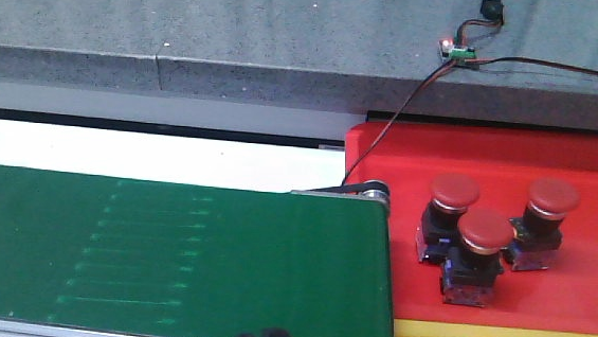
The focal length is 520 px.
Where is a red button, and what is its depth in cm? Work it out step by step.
Pixel: (455, 190)
Edge pixels: (432, 190), (478, 190)
Apparent size = 478 - 432 = 46 px
Physical size ~ 3.5 cm
Depth = focal length * physical size / apparent size = 520 * 3.5 / 46 = 39.6 cm
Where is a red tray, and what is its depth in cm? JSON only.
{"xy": [557, 298], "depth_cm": 42.8}
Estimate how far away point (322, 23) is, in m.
0.586
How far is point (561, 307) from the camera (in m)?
0.420
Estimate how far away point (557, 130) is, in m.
0.529
